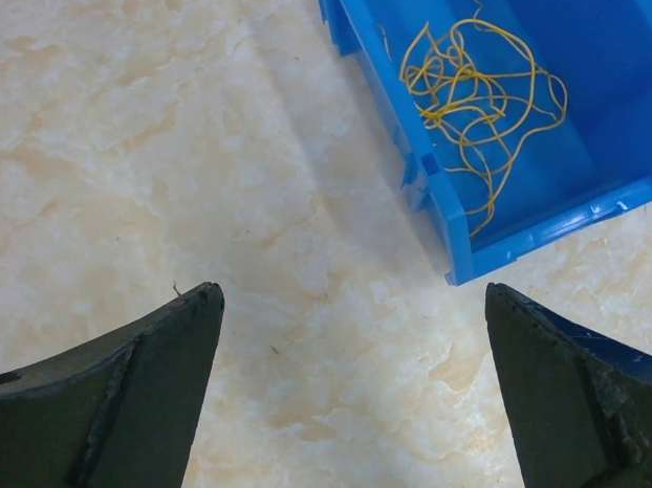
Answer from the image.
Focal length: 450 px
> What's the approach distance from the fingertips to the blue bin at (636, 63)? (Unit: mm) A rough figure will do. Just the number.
157
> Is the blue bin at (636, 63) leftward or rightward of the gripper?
right
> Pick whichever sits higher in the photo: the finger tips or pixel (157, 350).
the finger tips
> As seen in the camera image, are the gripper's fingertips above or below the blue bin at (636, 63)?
below
